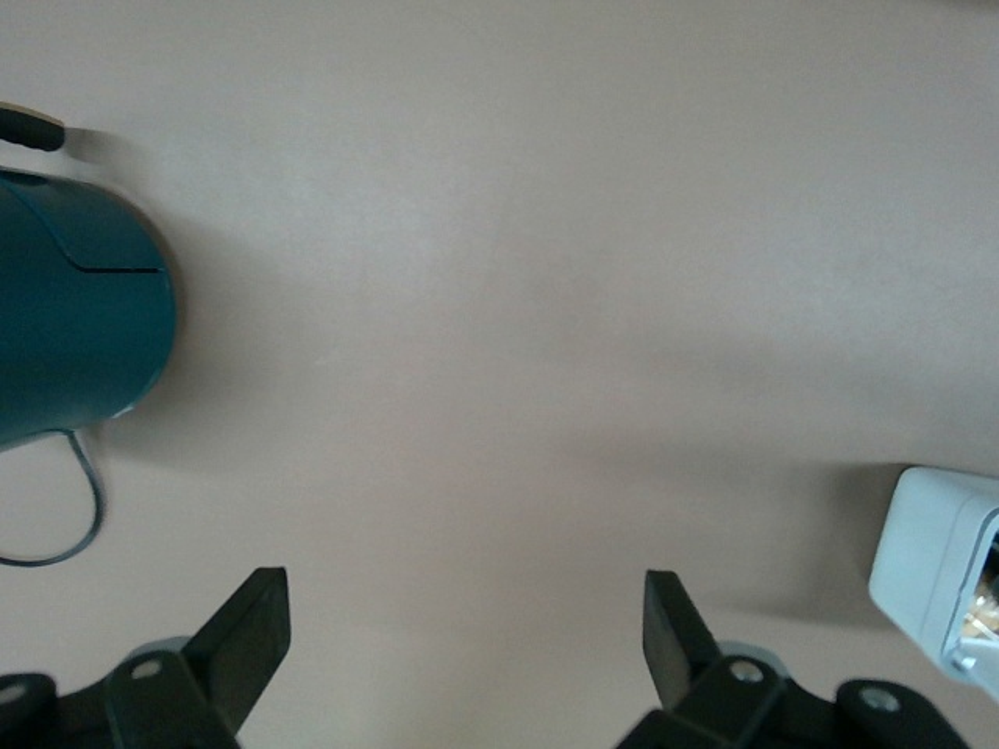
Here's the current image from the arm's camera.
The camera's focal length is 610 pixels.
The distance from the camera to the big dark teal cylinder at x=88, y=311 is 0.454 m.
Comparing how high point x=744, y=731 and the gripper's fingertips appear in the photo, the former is lower.
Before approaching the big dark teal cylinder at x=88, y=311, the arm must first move 0.305 m to the left and 0.089 m up.
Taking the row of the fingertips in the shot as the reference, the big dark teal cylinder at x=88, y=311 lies above it.
